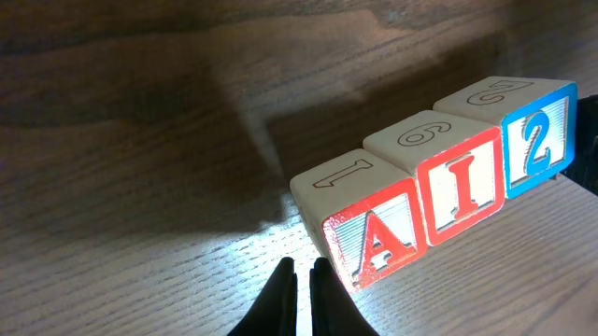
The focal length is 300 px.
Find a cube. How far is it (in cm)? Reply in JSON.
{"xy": [528, 105], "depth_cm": 8.8}
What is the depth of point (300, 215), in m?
0.108
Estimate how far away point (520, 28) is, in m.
0.114
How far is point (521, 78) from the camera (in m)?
0.104
